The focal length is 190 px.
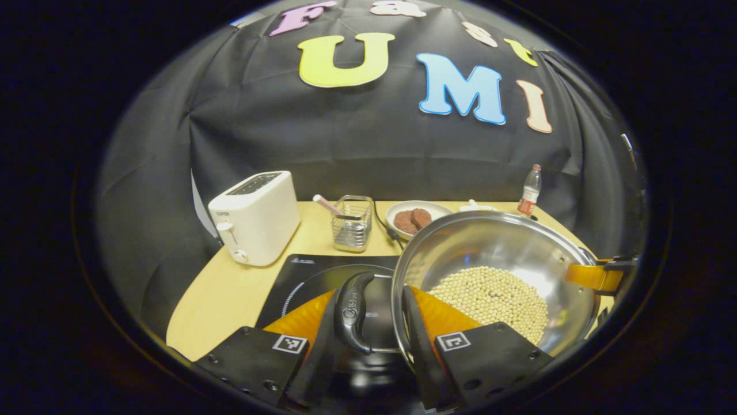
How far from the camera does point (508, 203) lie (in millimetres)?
655

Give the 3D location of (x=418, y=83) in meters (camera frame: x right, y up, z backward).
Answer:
(0.173, 0.491, -0.468)

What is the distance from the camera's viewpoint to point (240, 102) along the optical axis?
0.457m

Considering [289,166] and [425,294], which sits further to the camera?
[289,166]

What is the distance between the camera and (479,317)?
15.4 centimetres

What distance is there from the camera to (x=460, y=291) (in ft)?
0.658

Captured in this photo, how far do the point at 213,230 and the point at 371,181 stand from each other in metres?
0.817

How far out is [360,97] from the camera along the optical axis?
497 mm

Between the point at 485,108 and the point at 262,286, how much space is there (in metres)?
0.919

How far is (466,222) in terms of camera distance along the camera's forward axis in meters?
0.245

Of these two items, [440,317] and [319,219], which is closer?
[440,317]

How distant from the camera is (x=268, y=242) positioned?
0.349 meters

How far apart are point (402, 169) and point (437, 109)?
282 millimetres

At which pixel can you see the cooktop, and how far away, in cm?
[311,276], 28.5 cm

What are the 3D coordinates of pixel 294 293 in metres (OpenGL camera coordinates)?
(-0.116, -0.149, -0.247)

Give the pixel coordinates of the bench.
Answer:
[230,294]

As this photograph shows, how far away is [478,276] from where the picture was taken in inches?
8.66

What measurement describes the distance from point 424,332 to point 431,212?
54.2 centimetres

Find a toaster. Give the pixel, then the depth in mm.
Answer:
(256, 216), 312 mm

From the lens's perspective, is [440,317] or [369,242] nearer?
[440,317]
